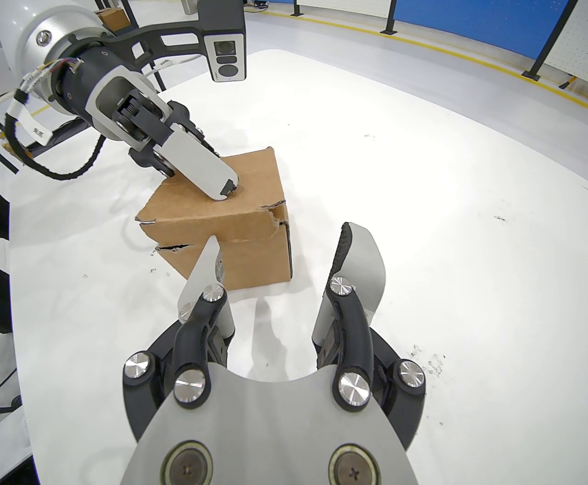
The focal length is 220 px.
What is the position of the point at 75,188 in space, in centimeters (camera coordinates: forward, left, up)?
(30.4, 28.0, 6.4)

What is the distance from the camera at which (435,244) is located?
206 mm

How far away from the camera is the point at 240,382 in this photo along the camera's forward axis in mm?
61

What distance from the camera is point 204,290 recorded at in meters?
0.090

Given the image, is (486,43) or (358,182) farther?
(486,43)

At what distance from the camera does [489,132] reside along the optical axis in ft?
0.930

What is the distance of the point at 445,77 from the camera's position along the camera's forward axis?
1.579 metres

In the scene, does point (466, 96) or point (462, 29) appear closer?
point (466, 96)

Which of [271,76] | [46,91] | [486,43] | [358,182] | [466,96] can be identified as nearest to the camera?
[46,91]

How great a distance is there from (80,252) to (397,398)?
30.8 centimetres

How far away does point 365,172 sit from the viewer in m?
0.265

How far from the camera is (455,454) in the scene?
12.6 cm

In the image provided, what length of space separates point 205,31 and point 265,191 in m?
0.139

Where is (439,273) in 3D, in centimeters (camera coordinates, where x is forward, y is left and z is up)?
(19.1, -13.8, -3.4)

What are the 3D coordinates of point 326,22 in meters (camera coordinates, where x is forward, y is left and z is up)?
(2.374, -0.509, 2.331)

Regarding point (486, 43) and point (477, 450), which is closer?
point (477, 450)

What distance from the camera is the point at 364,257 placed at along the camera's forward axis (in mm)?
89

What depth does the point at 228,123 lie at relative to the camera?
0.350 metres

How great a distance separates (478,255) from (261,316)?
0.666 feet

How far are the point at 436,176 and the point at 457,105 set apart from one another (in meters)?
1.670

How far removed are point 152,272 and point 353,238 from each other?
19.9cm

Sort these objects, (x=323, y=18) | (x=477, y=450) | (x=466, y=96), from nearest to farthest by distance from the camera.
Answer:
(x=477, y=450) < (x=466, y=96) < (x=323, y=18)

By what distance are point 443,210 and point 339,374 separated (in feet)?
0.765
